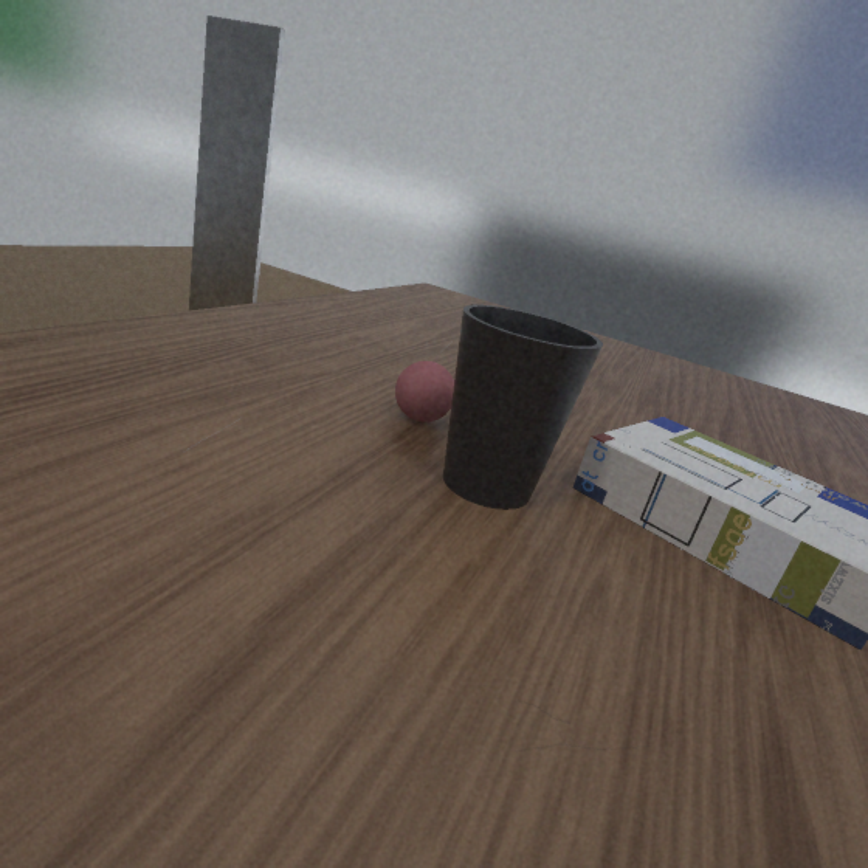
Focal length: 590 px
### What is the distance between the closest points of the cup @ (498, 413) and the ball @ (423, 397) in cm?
4.0 centimeters

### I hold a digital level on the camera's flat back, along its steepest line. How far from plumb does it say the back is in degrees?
22°

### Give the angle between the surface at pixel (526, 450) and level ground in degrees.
83°

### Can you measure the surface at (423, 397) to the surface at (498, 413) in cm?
9.7 centimeters

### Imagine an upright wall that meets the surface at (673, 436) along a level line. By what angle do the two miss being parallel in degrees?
90°

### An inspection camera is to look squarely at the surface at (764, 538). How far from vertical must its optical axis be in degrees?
90°

